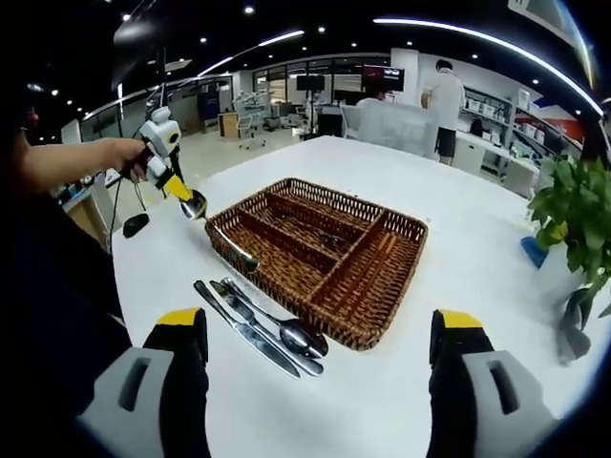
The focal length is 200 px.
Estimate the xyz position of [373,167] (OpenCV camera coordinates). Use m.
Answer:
(0.213, -0.206, 0.715)

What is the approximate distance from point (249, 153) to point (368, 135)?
282.7cm

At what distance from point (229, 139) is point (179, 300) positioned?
503.1cm

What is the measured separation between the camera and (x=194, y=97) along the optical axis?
4465mm

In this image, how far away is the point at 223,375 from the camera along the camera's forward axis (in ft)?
0.585

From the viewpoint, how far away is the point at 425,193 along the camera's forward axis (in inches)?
22.15

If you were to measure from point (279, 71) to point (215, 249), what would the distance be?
21.879ft

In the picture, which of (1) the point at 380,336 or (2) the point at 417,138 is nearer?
(1) the point at 380,336

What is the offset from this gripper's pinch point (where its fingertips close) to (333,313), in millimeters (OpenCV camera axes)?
(12, 69, 127)

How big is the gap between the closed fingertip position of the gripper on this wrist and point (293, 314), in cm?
15.9

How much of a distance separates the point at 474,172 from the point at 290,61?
5.695 meters

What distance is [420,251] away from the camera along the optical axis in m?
0.286

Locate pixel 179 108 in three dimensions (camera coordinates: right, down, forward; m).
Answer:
(-4.079, -3.412, 4.274)

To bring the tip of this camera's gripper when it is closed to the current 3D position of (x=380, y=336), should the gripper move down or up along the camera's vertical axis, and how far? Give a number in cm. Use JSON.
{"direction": "down", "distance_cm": 8.4}

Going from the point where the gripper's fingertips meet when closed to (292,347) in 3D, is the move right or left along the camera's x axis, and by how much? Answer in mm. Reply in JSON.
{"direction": "left", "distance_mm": 42}

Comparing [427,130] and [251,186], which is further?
[427,130]

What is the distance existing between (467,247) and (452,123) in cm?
216.2

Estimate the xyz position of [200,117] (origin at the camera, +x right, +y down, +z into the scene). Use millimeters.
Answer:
(-3624, -3256, 4897)

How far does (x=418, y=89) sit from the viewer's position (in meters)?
3.484

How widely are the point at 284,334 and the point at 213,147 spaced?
4.660 meters

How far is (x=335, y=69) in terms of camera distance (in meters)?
4.204

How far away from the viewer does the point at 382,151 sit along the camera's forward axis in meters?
0.922

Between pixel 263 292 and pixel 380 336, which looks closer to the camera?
pixel 380 336

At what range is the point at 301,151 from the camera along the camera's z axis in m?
0.869

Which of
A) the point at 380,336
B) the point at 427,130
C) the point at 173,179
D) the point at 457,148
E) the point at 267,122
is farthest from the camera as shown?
the point at 267,122

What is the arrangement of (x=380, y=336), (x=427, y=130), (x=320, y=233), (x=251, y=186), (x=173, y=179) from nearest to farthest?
(x=380, y=336)
(x=173, y=179)
(x=320, y=233)
(x=251, y=186)
(x=427, y=130)

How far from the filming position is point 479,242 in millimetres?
380
